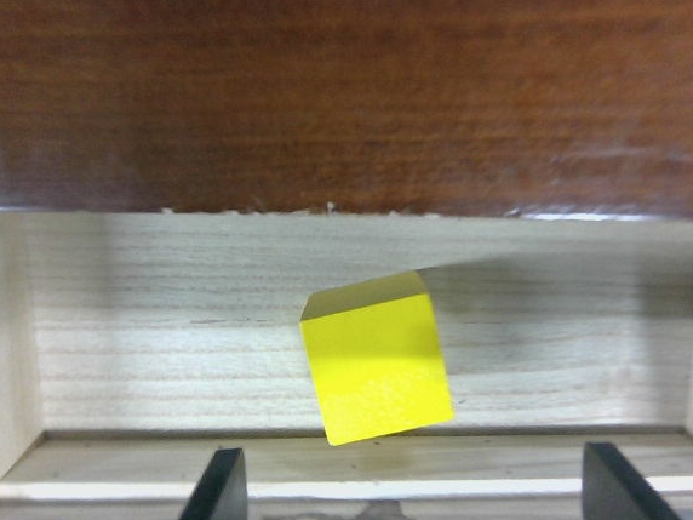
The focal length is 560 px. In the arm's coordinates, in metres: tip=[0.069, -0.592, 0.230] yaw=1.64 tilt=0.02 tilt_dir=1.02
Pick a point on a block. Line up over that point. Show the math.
Block: at (370, 336)
Spot straight below the gripper: (396, 387)
Offset right in the picture ≈ -0.011 m
Offset up in the picture ≈ 0.021 m
Picture right, in the arm's axes = (cos(yaw), sin(yaw)) = (cos(1.64), sin(1.64)) = (-0.069, 0.998)
Picture up, in the arm's axes = (-sin(yaw), cos(yaw)) = (-0.998, -0.069)
Move = offset right * picture right + offset up * picture up = -0.011 * (-0.069, 0.998) + 0.021 * (-0.998, -0.069) = (-0.020, -0.012) m
New position = tip + move = (0.069, -0.592) + (-0.020, -0.012) = (0.049, -0.604) m
Distance to move = sqrt((-0.020)^2 + (-0.012)^2) = 0.023 m
Lined up before the move (within 0.02 m)? 0.023 >= 0.02, so no
